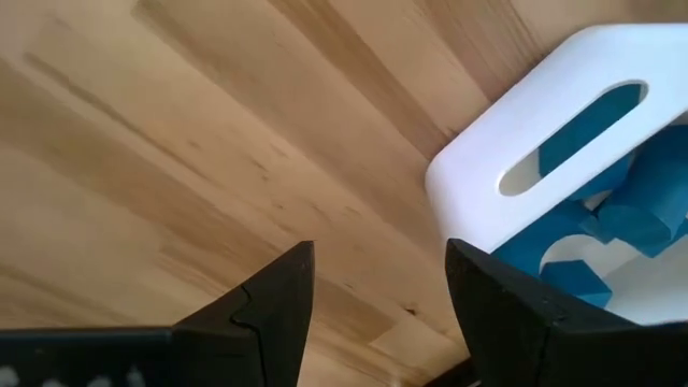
Seen from the camera, of point x=80, y=228 and the white bin at pixel x=505, y=151 the further one is point x=80, y=228.
Seen from the camera, of point x=473, y=80 and point x=85, y=20 the further one is point x=473, y=80.
Seen from the camera, of point x=341, y=210 and point x=28, y=28 the further one is point x=341, y=210.
The 3D distance between point x=134, y=230 and the white bin at pixel x=505, y=151 comes to 20.0cm.
The range from the camera to point x=134, y=230 is 19.9cm.
The real-world distance between point x=626, y=190 and point x=341, y=210 is approximately 15.0cm.
